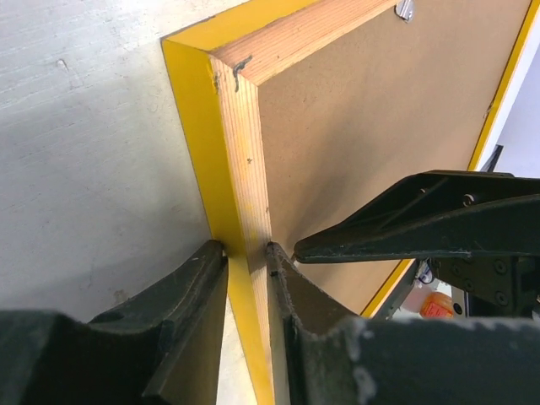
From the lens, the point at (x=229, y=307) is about 17.9 cm away.
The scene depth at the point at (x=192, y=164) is 12.2 cm.
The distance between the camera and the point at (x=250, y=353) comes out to 21.0 cm.
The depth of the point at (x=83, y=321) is 11.4 cm.
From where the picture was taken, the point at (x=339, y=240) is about 17.1 cm away.
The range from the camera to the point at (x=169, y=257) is 13.3 cm.
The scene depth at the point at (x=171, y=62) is 9.7 cm.
